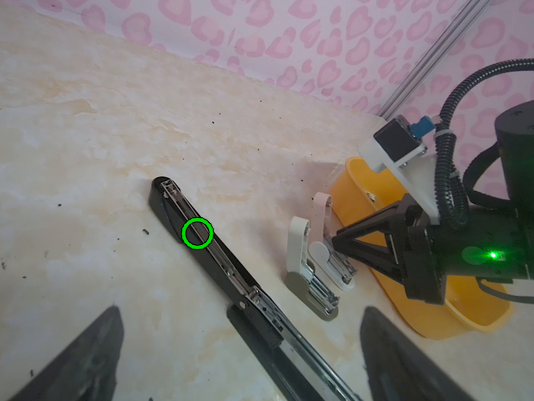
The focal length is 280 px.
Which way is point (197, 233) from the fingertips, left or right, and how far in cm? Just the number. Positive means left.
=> +3.7
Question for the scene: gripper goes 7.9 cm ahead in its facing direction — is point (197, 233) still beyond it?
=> Yes.
